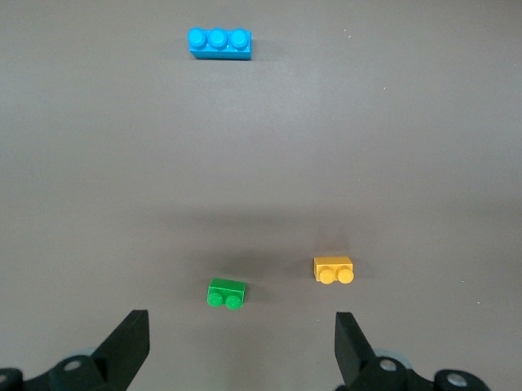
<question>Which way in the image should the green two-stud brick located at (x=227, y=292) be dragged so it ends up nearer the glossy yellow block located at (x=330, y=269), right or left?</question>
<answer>right</answer>
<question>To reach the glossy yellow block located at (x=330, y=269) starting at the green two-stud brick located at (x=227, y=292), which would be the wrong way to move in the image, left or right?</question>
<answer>left</answer>
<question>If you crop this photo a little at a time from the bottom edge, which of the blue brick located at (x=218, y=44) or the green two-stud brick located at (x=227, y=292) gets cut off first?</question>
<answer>the green two-stud brick</answer>
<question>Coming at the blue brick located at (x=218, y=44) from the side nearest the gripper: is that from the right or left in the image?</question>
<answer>right</answer>
